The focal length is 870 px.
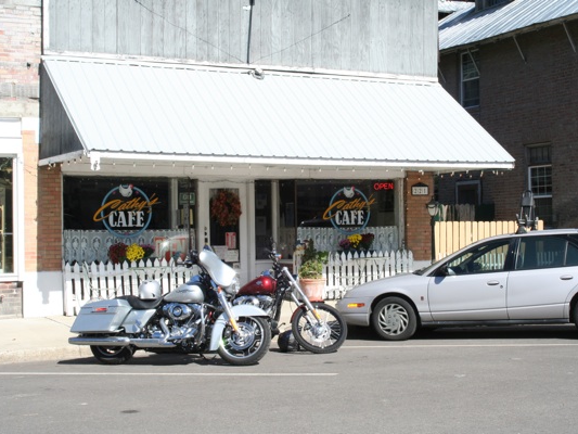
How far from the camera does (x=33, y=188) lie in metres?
14.6

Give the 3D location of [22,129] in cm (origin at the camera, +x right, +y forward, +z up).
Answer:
(-443, 1458, 145)

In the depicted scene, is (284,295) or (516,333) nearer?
(284,295)

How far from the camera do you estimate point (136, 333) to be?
10397 millimetres

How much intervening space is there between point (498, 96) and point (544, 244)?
12982 millimetres

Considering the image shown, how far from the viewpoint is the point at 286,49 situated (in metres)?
16.9

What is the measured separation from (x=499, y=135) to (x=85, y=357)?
16.0 meters

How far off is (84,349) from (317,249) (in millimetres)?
6308

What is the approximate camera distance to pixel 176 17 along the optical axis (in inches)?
624

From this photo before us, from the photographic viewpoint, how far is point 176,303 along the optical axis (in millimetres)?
10374

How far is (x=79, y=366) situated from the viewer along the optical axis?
10768mm

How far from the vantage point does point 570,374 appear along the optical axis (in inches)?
358

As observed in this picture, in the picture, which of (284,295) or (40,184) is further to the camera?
(40,184)

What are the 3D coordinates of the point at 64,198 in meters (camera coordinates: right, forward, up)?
(-3.83, 14.97, 0.32)

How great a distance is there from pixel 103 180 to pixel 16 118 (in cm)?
176

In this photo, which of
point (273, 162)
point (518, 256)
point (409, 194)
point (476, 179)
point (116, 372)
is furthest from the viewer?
point (476, 179)

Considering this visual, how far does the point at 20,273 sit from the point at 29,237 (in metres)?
0.63

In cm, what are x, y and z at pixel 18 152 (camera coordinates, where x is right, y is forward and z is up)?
(-446, 1452, 107)

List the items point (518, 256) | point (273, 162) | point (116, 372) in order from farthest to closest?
point (273, 162) → point (518, 256) → point (116, 372)

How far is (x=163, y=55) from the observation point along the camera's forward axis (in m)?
15.8

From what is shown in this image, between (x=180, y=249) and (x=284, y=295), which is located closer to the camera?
(x=284, y=295)

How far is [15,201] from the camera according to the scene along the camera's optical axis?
572 inches

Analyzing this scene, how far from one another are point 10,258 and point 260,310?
19.9 feet
